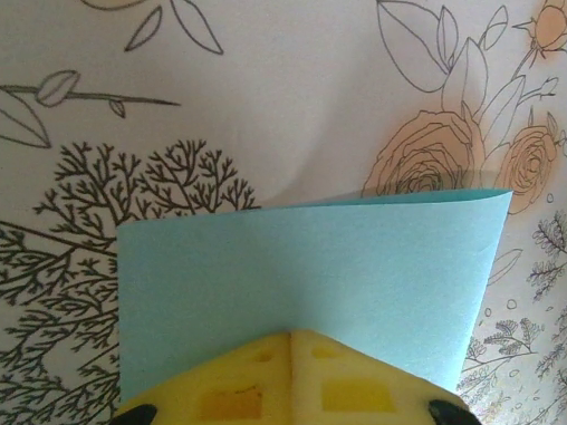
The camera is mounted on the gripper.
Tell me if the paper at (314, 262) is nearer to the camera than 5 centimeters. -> no
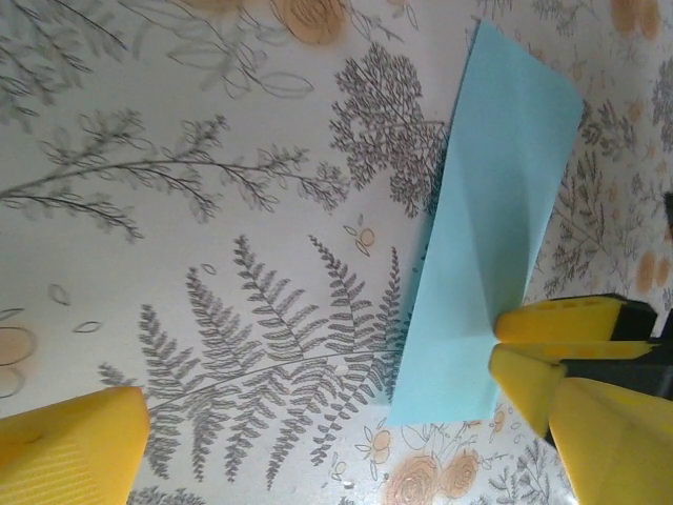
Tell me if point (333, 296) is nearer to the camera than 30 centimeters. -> yes
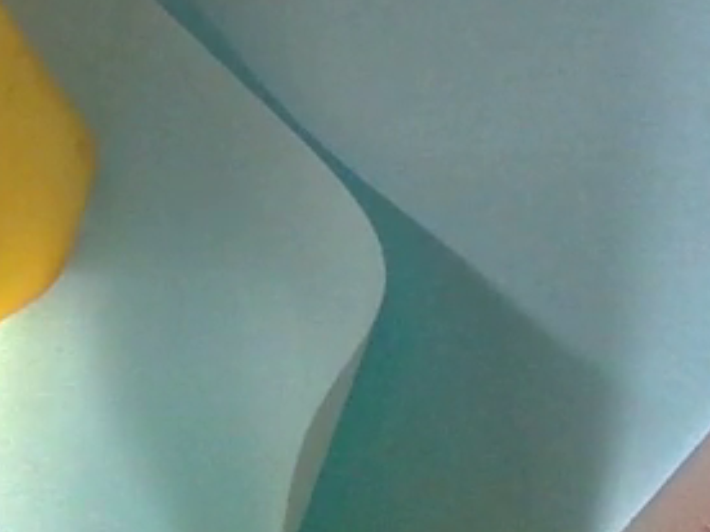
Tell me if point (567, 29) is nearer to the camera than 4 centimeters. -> no
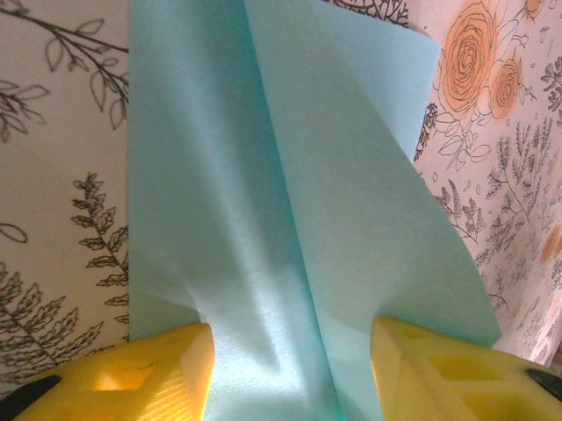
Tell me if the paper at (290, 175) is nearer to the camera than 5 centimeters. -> no
